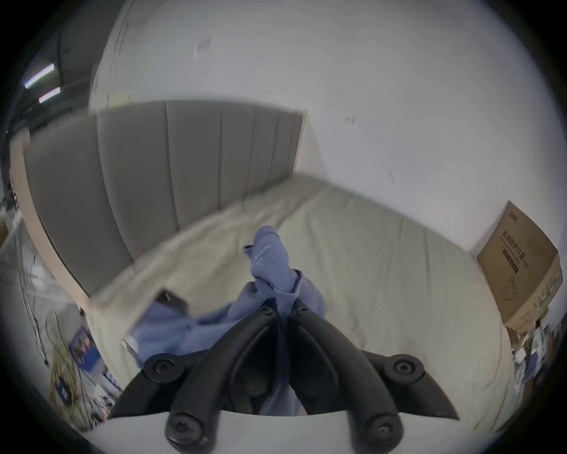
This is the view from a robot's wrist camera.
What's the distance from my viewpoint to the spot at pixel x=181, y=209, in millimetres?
about 406 mm
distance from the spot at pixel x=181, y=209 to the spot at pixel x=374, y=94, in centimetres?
about 104.5 cm
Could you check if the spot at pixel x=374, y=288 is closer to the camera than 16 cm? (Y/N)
N
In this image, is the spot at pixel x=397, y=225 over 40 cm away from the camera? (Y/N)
Y
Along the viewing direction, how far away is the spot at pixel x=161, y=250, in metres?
about 0.360 m
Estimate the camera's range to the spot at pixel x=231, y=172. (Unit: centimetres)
about 53.2 cm
